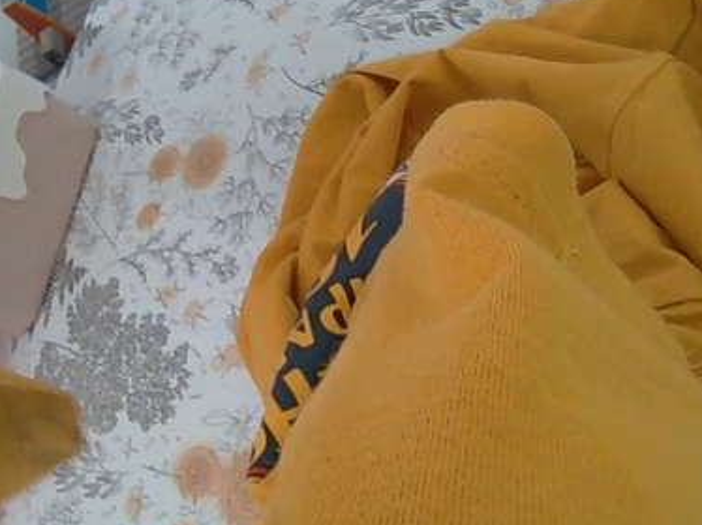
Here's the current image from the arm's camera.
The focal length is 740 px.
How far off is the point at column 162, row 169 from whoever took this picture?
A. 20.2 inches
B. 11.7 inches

A.

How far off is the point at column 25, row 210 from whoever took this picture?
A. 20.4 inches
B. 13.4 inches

A.

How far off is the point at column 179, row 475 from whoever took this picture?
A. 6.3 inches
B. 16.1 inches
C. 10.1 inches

B.

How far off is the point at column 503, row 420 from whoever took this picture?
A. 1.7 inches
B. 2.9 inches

B.

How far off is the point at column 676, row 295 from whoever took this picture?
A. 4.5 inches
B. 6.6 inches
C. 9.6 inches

C.

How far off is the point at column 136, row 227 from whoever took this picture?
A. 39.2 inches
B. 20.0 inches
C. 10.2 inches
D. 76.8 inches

B.

